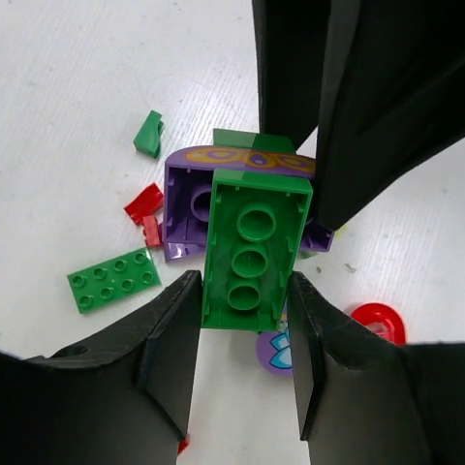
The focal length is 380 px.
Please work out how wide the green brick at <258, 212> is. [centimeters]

3.0 cm

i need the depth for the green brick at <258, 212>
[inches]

4.9 in

